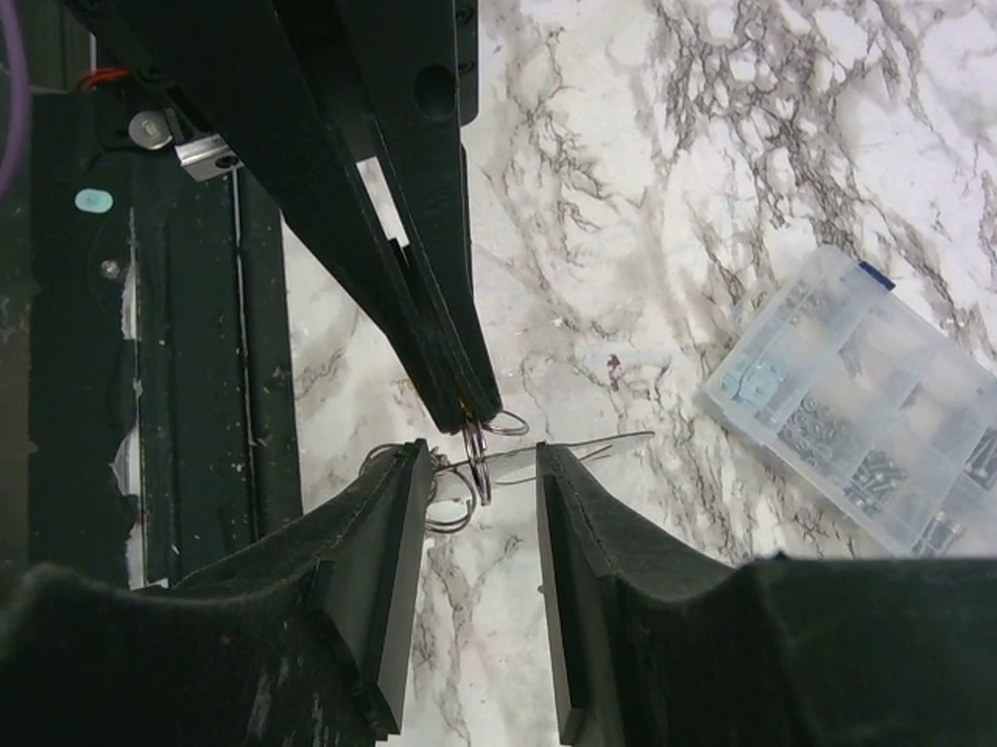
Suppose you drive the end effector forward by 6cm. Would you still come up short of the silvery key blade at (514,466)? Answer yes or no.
Yes
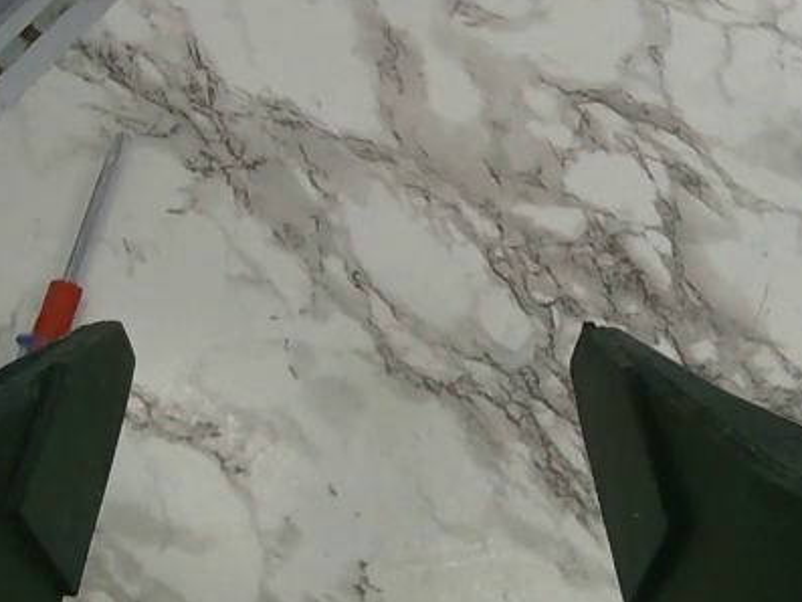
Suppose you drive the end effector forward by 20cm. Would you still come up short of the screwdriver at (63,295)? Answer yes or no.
No
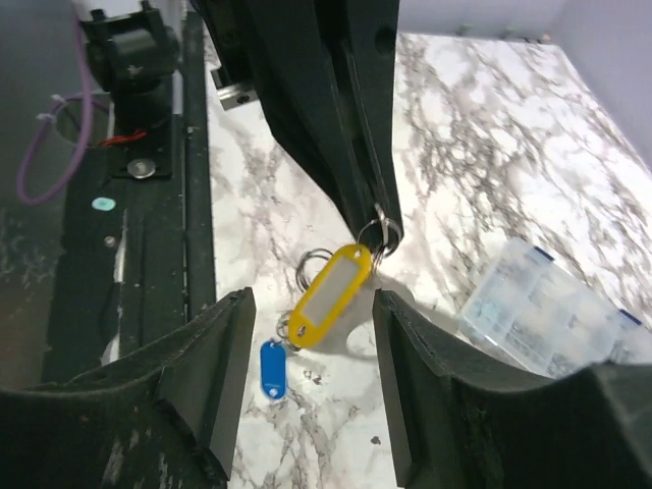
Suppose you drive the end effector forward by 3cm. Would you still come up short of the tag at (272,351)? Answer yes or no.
Yes
